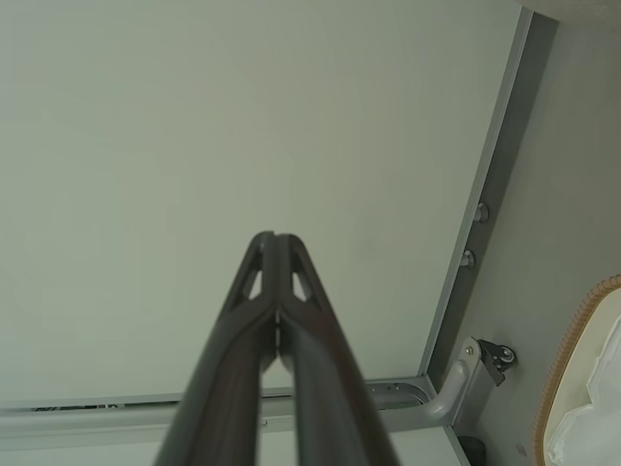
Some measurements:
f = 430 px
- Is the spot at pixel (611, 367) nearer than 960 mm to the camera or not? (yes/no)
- Yes
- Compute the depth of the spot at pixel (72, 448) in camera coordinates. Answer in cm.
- 75.2 cm or so.
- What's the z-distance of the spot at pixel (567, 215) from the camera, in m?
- It's 0.648 m away.
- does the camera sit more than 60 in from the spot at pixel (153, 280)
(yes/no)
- No
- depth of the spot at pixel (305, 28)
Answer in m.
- Close to 0.562 m.
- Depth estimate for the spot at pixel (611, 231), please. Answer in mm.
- 576 mm.
